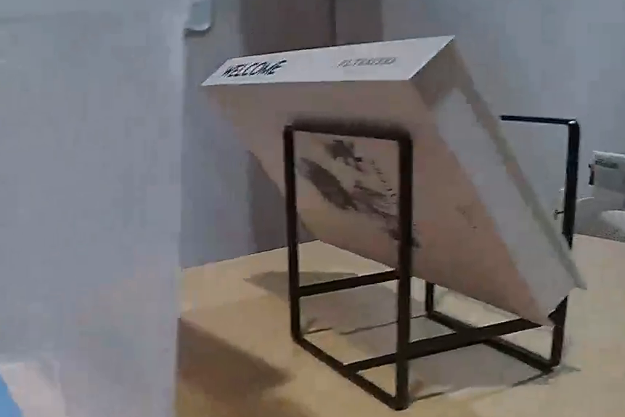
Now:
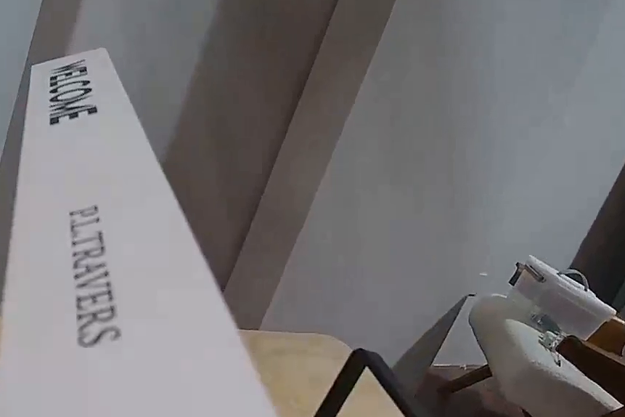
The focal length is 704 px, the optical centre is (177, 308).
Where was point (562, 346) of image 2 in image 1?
out of view
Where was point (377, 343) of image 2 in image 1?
hidden
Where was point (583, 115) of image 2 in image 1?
[586, 15]
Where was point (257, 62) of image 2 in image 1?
hidden
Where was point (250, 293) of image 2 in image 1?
hidden
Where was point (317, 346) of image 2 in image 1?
hidden
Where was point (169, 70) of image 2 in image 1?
[226, 124]
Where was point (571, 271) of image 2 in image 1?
out of view
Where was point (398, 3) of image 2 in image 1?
out of view
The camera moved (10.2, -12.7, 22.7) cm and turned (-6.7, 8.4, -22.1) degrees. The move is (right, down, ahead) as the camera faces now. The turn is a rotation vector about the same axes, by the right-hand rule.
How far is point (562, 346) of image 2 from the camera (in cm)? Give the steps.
In image 1: out of view, so can't triangulate
Depth by eye ≈ 184.5 cm
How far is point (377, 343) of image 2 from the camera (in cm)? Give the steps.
In image 1: hidden, so can't triangulate
Depth by eye ≈ 214.9 cm
